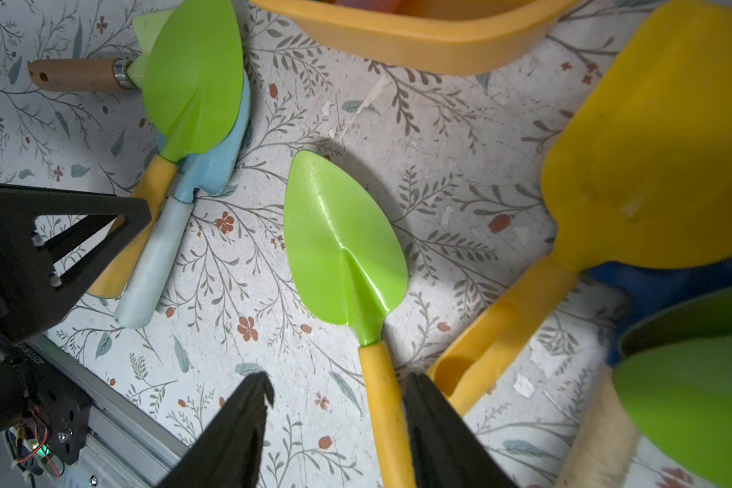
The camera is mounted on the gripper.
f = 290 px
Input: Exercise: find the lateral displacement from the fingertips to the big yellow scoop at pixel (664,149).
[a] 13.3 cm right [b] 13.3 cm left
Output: a
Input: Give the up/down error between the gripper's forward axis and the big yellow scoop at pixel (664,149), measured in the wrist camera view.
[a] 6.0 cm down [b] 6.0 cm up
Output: b
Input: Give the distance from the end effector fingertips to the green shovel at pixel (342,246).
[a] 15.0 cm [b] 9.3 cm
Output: b
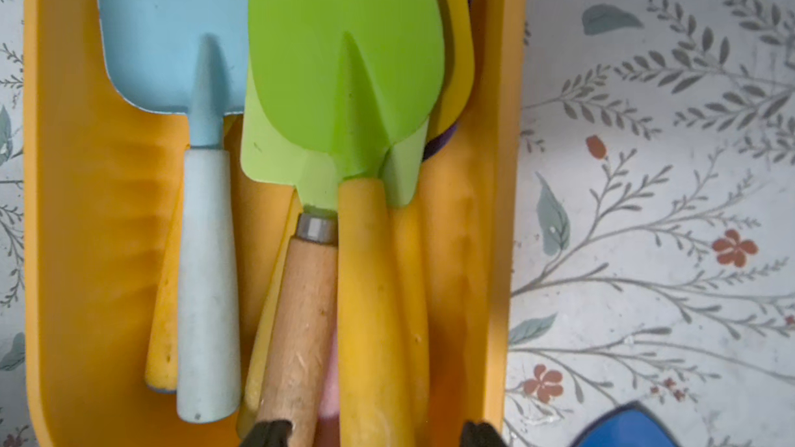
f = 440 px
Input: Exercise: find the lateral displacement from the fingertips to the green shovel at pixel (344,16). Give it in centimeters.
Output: 1.3 cm left
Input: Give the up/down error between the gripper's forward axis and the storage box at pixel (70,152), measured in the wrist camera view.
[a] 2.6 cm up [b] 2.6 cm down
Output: a
